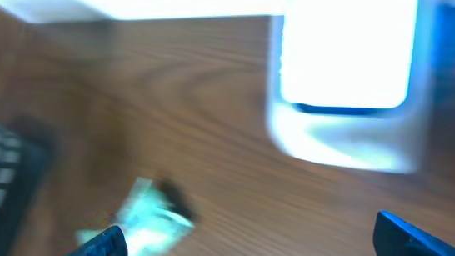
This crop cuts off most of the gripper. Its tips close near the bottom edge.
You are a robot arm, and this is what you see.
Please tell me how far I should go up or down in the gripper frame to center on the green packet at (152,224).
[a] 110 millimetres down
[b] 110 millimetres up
[a]
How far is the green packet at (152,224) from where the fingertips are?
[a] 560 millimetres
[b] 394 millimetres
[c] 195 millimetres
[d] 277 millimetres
[c]
